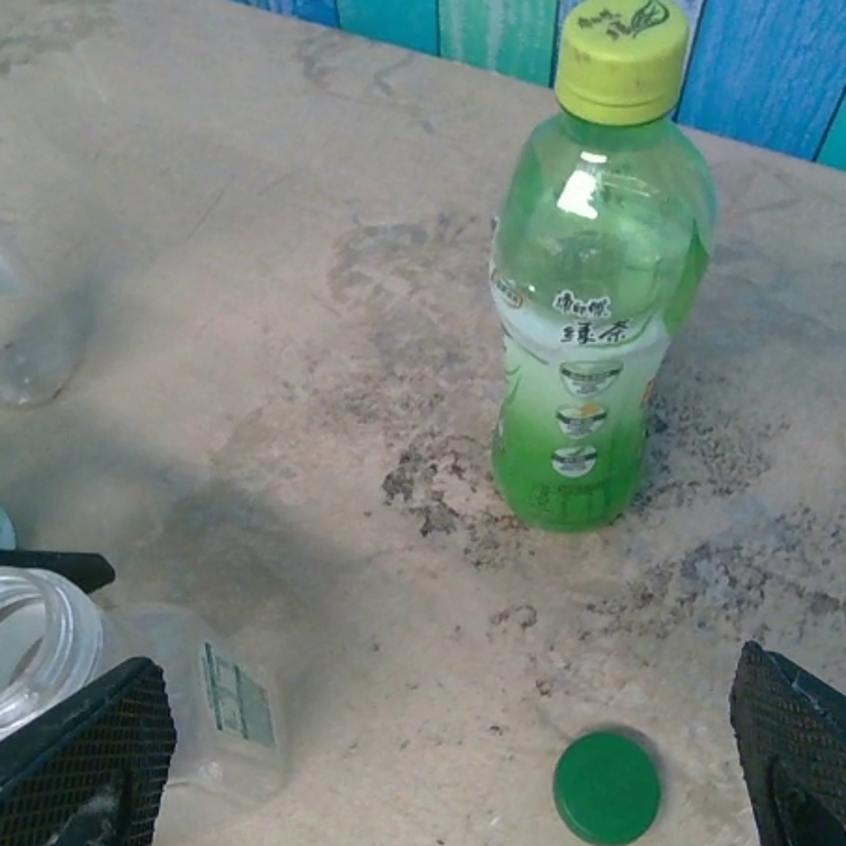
The sideways and vertical offset from the gripper's axis to the dark green round cap seen at [607, 787] is 61 millimeters right and 170 millimeters down.
Aligning the fingers with the yellow-green cap seen at [624, 51], as seen in the wrist camera, takes a vertical move of 76 millimeters up.
Measured at the fingertips, my distance to the translucent green bottle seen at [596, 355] is 142 millimeters.
The TCP must translate sideways to align with the yellow-green cap seen at [624, 51], by 38 millimeters right.
The remaining forward travel before the fingers are even with the yellow-green cap seen at [624, 51] is 112 millimeters.
The fingertips would come level with the dark green round cap seen at [607, 787] after a forward move of 115 millimeters.
